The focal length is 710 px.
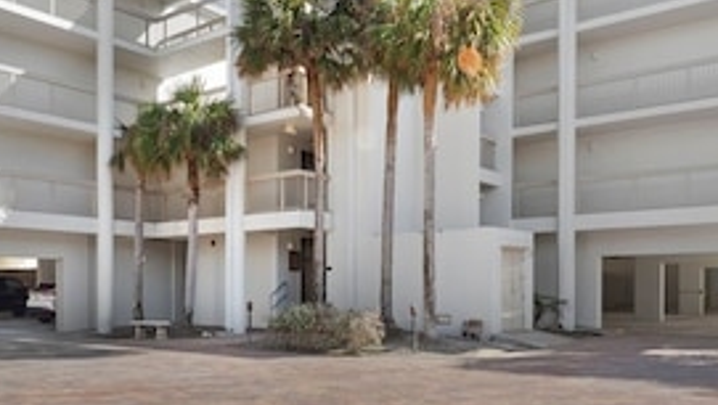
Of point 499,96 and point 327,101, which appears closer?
point 327,101

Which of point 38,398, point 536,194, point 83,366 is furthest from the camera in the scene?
point 536,194

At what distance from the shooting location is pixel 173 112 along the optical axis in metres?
18.5

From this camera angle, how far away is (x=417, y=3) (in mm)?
16147

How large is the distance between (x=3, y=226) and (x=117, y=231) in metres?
3.74

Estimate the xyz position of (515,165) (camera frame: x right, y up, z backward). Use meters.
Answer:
(4.87, 1.19, -25.40)

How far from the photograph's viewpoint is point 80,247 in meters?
20.3

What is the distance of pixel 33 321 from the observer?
885 inches

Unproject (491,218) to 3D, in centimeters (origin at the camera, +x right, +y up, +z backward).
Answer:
(394, -54, -2418)

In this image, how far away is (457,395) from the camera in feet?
32.7

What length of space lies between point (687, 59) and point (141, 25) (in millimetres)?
16386

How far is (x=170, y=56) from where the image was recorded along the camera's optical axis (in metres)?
22.2

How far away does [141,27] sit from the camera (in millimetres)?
22635

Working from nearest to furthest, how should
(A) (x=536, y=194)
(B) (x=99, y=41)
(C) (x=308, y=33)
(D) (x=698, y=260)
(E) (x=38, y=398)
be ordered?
(E) (x=38, y=398)
(C) (x=308, y=33)
(B) (x=99, y=41)
(A) (x=536, y=194)
(D) (x=698, y=260)

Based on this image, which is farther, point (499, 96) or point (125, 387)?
point (499, 96)

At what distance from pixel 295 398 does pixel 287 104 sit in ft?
39.1

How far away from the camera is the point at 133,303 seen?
2061 centimetres

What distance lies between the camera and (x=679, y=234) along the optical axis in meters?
22.1

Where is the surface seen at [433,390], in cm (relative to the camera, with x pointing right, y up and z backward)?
(95, -267, -1041)

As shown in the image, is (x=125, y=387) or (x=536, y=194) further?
(x=536, y=194)

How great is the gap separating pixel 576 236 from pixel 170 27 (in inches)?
583

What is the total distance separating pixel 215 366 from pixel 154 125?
26.5ft

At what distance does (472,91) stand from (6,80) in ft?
39.7
